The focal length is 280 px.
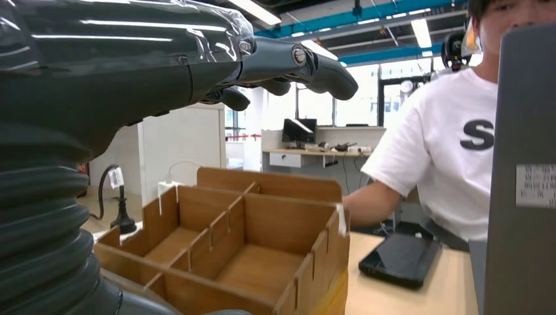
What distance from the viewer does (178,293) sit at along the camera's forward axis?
0.202 metres

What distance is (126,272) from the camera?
0.236 m

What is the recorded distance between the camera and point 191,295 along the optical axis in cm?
19.7

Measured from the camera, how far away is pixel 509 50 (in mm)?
192
